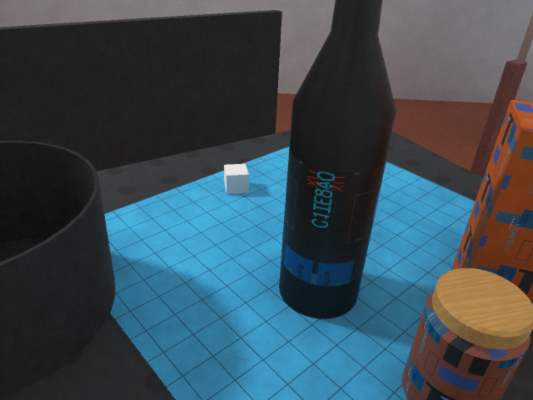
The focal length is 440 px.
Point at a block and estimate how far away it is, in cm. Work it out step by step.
Location: (236, 178)
Opposite edges: (236, 164), (236, 192)
Size in pixels = 192 - 164 = 28 px
True size ~ 3.7 cm
Depth = focal length * true size / size in pixels = 440 * 3.7 / 28 = 58.1 cm
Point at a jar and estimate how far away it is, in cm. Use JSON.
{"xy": [468, 338], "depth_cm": 26.4}
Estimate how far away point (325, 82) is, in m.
0.30
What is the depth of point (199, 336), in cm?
37.3
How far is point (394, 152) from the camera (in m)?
0.69
